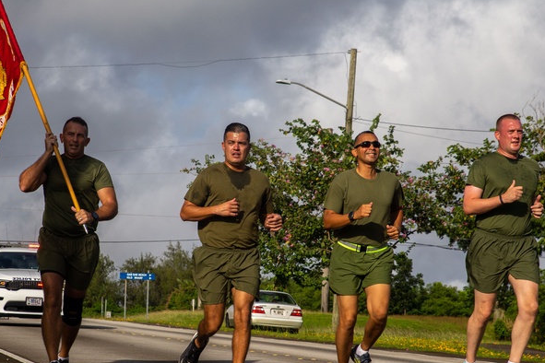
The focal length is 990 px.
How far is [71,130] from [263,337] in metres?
15.4

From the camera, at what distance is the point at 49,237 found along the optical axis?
7.99 meters

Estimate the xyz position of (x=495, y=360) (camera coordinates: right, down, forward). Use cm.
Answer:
(351, 283, 1554)

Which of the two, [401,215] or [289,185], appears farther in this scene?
[289,185]

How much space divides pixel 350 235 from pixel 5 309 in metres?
13.8

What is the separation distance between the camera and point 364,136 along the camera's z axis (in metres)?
8.28

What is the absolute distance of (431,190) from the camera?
108ft

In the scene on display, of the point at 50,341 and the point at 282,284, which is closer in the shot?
the point at 50,341

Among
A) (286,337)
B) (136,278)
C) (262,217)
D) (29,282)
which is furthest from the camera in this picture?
(136,278)

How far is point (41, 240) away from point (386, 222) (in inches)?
113

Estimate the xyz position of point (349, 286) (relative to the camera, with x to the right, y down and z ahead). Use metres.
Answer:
(0.64, 0.87, 8.22)

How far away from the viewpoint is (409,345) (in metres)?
20.8

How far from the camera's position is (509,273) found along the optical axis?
8185 millimetres

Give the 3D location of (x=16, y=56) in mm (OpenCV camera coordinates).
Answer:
(-2214, -1079, 8504)

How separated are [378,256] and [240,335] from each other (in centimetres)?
142

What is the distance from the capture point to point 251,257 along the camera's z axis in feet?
25.6

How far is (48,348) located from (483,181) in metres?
3.86

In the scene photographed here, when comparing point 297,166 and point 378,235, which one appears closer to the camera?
point 378,235

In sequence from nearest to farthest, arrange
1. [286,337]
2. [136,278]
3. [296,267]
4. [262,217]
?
[262,217], [286,337], [296,267], [136,278]

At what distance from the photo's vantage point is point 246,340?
7620 millimetres

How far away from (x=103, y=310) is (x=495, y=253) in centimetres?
6143

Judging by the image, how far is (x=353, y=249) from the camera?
8248 millimetres

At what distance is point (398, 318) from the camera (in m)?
63.1
